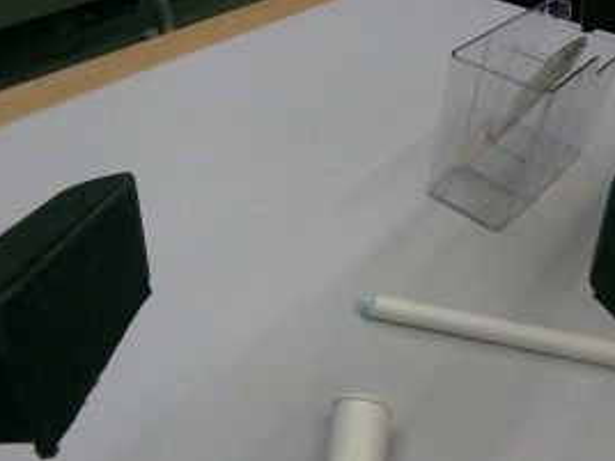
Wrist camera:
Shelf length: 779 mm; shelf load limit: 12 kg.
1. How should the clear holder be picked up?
Gently, keeping it upright.
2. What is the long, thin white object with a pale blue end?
It looks like a white stick or tube lying on the table.
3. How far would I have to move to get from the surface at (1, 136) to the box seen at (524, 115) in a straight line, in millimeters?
389 mm
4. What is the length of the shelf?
779 mm
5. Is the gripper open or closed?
The gripper is open, with its two dark fingers wide apart.
